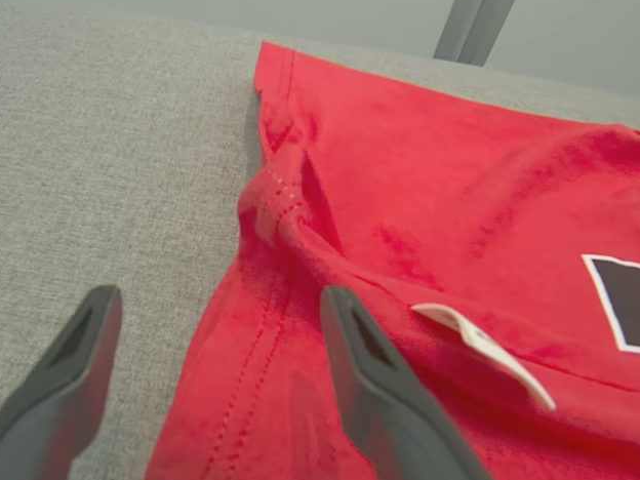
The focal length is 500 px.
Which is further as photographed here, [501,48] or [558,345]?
[501,48]

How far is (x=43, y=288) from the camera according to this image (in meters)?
0.146

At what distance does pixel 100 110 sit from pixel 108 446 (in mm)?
166

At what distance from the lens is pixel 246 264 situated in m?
0.168

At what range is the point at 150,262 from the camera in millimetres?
164

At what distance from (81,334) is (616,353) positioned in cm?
16.8

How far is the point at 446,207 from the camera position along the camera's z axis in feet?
0.704

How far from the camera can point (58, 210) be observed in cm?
17.1

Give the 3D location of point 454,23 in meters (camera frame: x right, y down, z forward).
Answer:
(0.161, -0.268, 0.680)

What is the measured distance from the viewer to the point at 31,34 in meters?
0.277

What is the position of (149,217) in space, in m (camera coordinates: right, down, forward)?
(-0.063, -0.009, 0.179)

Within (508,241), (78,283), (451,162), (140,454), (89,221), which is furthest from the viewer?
(451,162)

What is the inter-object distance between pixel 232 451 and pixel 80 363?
0.061 m

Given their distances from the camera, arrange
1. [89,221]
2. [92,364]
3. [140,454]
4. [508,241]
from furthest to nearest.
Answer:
[508,241]
[89,221]
[140,454]
[92,364]

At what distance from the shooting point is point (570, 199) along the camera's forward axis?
9.42 inches

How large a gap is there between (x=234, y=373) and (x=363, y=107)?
0.155 m

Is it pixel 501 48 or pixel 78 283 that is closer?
pixel 78 283

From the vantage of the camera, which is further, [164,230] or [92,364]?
[164,230]

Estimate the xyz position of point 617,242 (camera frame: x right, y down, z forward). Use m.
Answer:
(0.115, 0.002, 0.225)

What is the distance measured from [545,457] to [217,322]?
0.096m

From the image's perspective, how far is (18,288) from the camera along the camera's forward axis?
0.471ft

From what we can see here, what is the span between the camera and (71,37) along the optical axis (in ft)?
0.927

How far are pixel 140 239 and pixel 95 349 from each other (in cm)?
9.6
